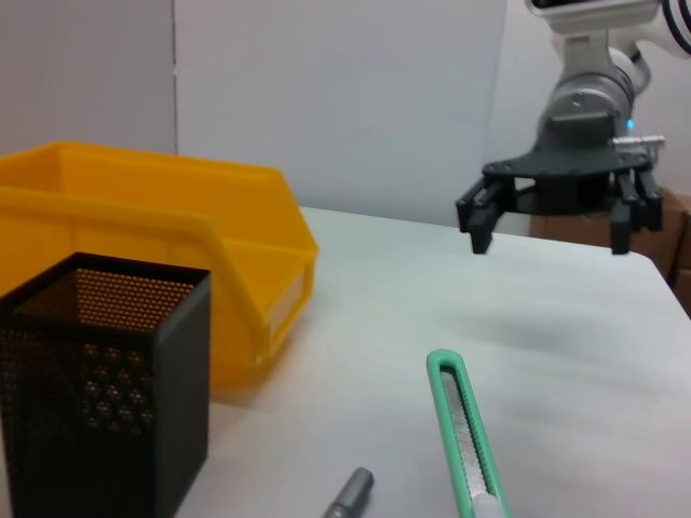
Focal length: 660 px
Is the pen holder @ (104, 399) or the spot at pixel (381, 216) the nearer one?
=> The pen holder @ (104, 399)
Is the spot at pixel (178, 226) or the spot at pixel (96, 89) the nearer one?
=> The spot at pixel (178, 226)
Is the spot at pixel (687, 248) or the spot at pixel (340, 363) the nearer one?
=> The spot at pixel (340, 363)
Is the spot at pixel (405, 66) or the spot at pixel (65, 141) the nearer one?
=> The spot at pixel (65, 141)
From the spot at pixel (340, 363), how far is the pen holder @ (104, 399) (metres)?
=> 0.218 metres
